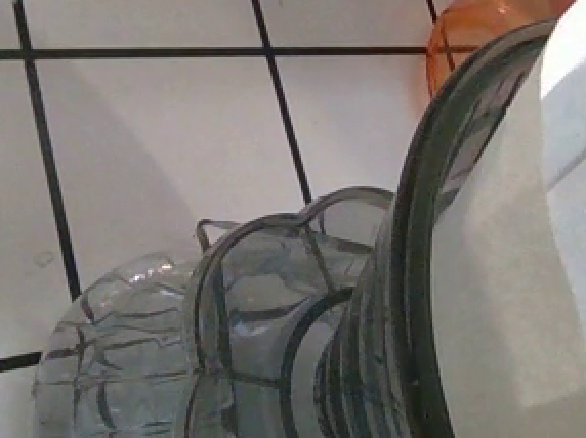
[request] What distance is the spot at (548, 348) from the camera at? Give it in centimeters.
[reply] 8.5 cm.
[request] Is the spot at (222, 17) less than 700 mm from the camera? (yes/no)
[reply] yes
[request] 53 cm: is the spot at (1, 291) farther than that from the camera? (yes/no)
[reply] no
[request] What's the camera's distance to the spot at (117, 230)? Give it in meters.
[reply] About 0.265 m from the camera.
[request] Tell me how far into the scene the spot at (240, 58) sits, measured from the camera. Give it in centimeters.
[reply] The spot at (240, 58) sits about 31.4 cm away.
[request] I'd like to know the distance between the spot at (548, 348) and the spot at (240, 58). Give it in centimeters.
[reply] About 24.6 cm, straight-line.
